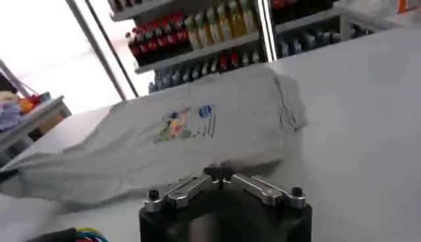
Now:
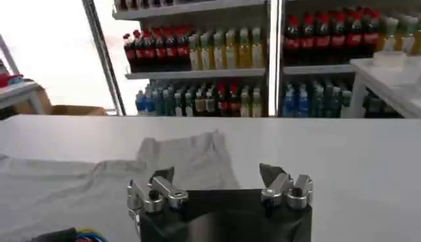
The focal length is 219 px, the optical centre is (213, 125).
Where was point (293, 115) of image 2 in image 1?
hidden
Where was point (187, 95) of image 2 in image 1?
[193, 75]
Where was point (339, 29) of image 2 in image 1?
out of view
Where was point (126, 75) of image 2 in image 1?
[135, 71]
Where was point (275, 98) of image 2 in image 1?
[273, 57]
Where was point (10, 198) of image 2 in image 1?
[113, 150]
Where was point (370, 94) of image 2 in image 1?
[357, 31]
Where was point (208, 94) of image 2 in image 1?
[212, 69]
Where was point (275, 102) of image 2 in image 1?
[274, 59]
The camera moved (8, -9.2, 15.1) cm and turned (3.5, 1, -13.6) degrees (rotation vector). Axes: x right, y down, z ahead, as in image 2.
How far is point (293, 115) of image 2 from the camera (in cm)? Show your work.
Match in image 1: hidden, so can't triangulate
Depth: about 127.1 cm
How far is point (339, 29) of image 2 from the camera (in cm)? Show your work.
Match in image 1: out of view, so can't triangulate
Depth: about 104.9 cm
